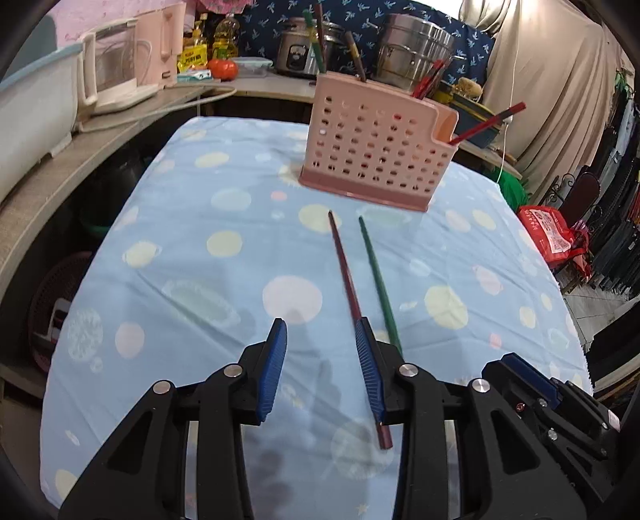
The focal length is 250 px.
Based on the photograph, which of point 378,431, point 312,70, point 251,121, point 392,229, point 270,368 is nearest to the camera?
point 270,368

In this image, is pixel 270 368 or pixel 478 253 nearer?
pixel 270 368

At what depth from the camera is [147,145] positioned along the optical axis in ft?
1.484

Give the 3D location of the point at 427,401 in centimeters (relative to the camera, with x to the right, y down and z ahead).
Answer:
(3.2, 4.3, 6.1)

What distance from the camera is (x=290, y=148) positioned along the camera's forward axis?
1.233ft

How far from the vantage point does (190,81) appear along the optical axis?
0.477 meters

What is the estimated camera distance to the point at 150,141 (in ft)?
1.474

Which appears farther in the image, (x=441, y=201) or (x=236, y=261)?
(x=441, y=201)

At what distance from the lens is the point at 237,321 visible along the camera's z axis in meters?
0.177

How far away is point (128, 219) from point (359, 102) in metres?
0.291

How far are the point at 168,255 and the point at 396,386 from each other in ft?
0.715

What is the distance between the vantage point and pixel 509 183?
78.2 centimetres

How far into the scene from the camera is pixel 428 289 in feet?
0.763

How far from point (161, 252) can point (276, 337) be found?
0.171 meters

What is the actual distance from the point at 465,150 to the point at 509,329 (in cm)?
64.2

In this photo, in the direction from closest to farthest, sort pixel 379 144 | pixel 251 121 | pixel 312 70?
1. pixel 379 144
2. pixel 251 121
3. pixel 312 70

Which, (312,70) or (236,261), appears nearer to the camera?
(236,261)

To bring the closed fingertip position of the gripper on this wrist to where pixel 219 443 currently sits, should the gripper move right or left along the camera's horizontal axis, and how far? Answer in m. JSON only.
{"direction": "left", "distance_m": 0.026}

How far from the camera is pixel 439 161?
0.267 metres

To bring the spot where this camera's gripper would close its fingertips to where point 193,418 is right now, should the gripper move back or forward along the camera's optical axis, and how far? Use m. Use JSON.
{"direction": "back", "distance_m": 0.067}

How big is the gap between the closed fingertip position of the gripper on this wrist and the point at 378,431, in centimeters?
9.5

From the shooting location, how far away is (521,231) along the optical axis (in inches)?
15.08

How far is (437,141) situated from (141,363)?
1.194 feet

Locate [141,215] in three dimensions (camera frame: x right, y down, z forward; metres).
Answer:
(-0.208, -0.052, 0.228)

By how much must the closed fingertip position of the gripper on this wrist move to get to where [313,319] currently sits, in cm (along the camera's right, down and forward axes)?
(-0.5, 1.2, 6.1)

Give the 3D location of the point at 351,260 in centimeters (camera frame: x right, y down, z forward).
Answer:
(3.0, 0.1, 23.9)

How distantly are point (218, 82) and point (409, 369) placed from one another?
2.405 ft
